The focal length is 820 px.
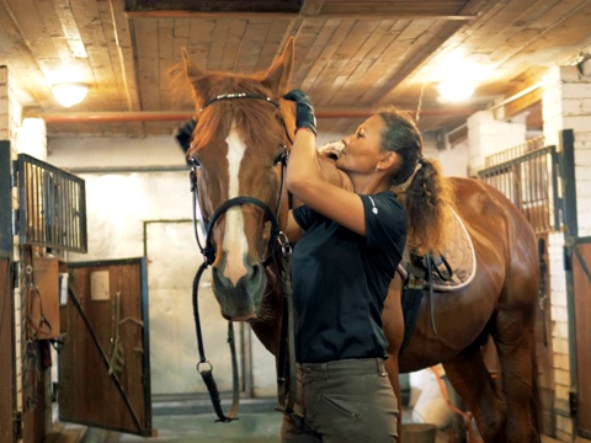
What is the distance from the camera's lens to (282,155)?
221 cm

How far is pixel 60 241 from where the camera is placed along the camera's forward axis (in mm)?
6214

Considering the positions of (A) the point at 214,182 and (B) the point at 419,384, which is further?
(B) the point at 419,384

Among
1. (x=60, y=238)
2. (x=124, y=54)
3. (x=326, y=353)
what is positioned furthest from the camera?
(x=60, y=238)

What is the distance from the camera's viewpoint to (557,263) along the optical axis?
571cm

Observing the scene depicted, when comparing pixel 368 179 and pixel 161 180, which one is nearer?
pixel 368 179

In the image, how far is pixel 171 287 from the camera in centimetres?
835

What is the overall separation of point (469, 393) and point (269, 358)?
4.72 meters

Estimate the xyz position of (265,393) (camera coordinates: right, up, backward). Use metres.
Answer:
(-0.30, -1.72, -8.29)

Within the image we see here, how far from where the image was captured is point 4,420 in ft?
15.0

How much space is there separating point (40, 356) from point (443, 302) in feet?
12.9

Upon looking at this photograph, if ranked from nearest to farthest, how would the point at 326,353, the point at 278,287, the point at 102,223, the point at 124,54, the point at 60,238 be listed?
the point at 326,353
the point at 278,287
the point at 124,54
the point at 60,238
the point at 102,223

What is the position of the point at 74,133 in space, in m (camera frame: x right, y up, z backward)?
(-2.16, 0.86, -8.13)

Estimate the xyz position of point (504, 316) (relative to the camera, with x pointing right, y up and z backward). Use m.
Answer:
(0.93, -0.42, -3.64)

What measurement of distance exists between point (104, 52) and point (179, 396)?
4103 millimetres

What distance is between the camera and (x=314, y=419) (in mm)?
1964

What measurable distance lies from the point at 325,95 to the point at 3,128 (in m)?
2.61

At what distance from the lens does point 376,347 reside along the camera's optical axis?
6.45ft

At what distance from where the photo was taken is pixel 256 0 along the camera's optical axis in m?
4.41

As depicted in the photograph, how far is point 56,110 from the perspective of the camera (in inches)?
275

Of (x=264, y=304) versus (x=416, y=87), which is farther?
(x=416, y=87)

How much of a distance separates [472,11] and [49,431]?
179 inches

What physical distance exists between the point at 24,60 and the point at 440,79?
9.93ft
